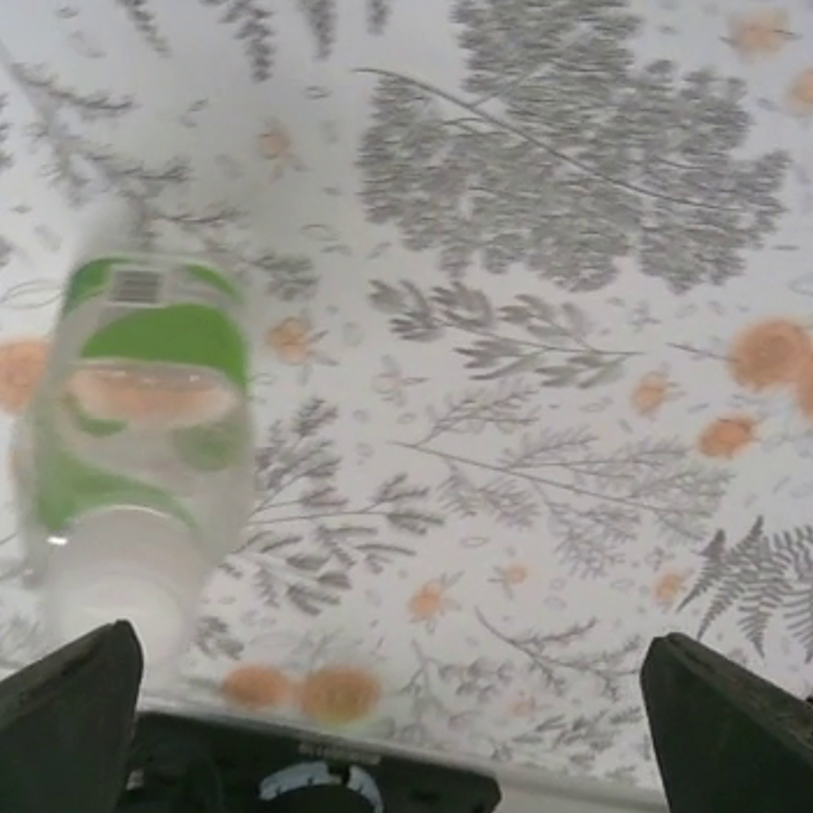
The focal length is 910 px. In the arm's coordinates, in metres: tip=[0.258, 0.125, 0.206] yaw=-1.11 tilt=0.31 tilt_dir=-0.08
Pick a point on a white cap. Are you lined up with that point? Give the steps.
White cap: at (128, 564)
Going straight down, the gripper lands at: (300, 258)
Error right in the picture ≈ -0.048 m
Error up in the picture ≈ -0.014 m
Picture right, in the arm's axes = (cos(yaw), sin(yaw)) = (cos(-1.11), sin(-1.11)) = (0.445, -0.896)
Picture up, in the arm's axes = (-sin(yaw), cos(yaw)) = (0.896, 0.445)
Move = error right × picture right + error up × picture up = -0.048 × (0.445, -0.896) + (-0.014) × (0.896, 0.445) = (-0.034, 0.037) m
New position = tip + move = (0.258, 0.125) + (-0.034, 0.037) = (0.224, 0.162) m
Length of the move = √((-0.034)² + 0.037²) = 0.050 m
Lined up (within 0.02 m)? 0.050 ≥ 0.02, so no
